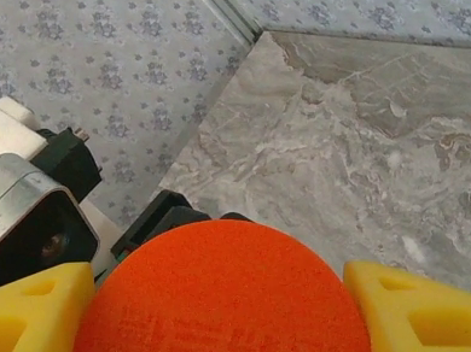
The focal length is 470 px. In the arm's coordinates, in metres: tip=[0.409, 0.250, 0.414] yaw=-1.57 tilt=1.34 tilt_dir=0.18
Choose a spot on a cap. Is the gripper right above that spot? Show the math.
Cap: at (221, 292)
Going straight down, the gripper lands at: (215, 288)
Error right in the image ~ 0.009 m
Error up in the image ~ -0.008 m
Image right, in the arm's axes = (cos(yaw), sin(yaw)) = (cos(-1.57), sin(-1.57)) = (0.001, -1.000)
Image up, in the arm's axes = (-sin(yaw), cos(yaw)) = (1.000, 0.001)
Move = error right * image right + error up * image up = 0.009 * (0.001, -1.000) + (-0.008) * (1.000, 0.001) = (-0.008, -0.009) m
Goal = tip + move = (0.409, 0.250) + (-0.008, -0.009) = (0.401, 0.241) m
Length of the move = sqrt((-0.008)**2 + (-0.009)**2) = 0.012 m
Lined up (within 0.02 m)? 0.012 < 0.02, so yes
